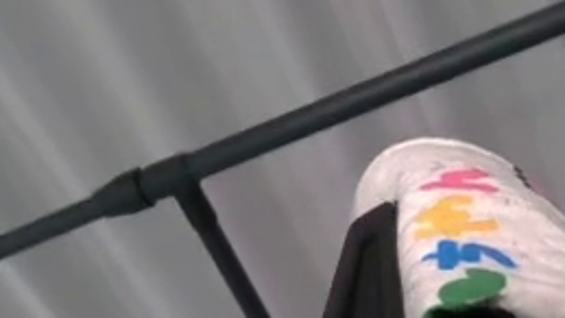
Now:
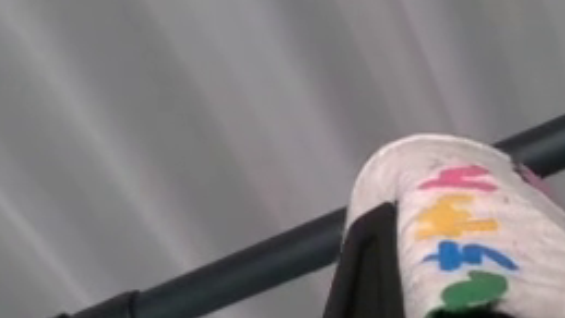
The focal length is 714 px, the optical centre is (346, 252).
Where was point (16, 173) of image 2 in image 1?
[58, 134]
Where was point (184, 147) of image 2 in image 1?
[197, 117]
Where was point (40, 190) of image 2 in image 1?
[76, 149]
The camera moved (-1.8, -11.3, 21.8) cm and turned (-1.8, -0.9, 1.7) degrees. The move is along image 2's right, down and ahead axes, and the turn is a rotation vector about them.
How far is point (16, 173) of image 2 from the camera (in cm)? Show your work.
In image 1: (58, 134)
Lens distortion: small
Corrected for the turn = (58, 134) rotated by (1.8, 0.9, -1.7) degrees = (66, 120)
Shift in y = 120 − 173 = -53 px
Pixels from centre = 120 − 252 = -132 px
Depth = (focal length × move down − pixels from centre × move ahead) ÷ shift = (714 × (-11.3) − (-132) × 21.8) ÷ (-53) = (-8068.2 − (-2877.6)) ÷ (-53) = -5190.6 ÷ (-53) = 97.9 cm
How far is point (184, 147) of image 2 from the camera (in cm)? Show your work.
In image 1: (197, 117)
Lens distortion: small
Corrected for the turn = (197, 117) rotated by (1.8, 0.9, -1.7) degrees = (203, 98)
Shift in y = 98 − 147 = -49 px
Pixels from centre = 98 − 252 = -154 px
Depth = (focal length × move down − pixels from centre × move ahead) ÷ shift = (714 × (-11.3) − (-154) × 21.8) ÷ (-49) = (-8068.2 − (-3357.2)) ÷ (-49) = -4711 ÷ (-49) = 96.1 cm
